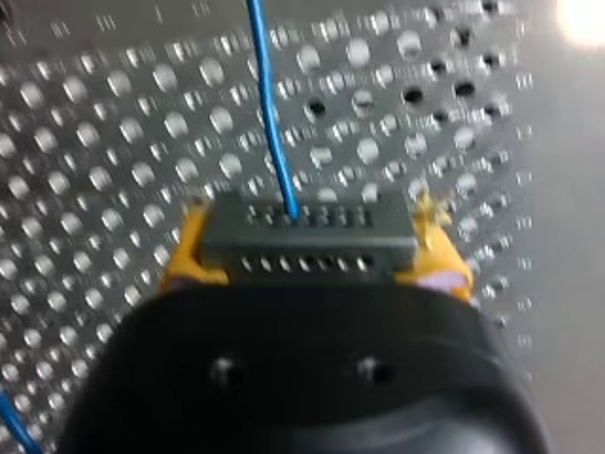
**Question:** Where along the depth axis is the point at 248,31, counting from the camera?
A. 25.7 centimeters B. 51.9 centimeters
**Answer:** A

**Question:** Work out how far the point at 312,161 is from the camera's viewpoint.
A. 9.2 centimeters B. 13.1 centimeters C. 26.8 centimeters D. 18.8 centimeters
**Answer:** C

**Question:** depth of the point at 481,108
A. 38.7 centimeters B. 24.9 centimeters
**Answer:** B

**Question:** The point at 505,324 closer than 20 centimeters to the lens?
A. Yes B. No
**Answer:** B

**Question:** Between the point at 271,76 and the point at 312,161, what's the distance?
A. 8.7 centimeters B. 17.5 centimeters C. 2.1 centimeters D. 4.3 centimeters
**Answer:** D

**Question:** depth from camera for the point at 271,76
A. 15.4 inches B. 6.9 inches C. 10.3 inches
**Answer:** C

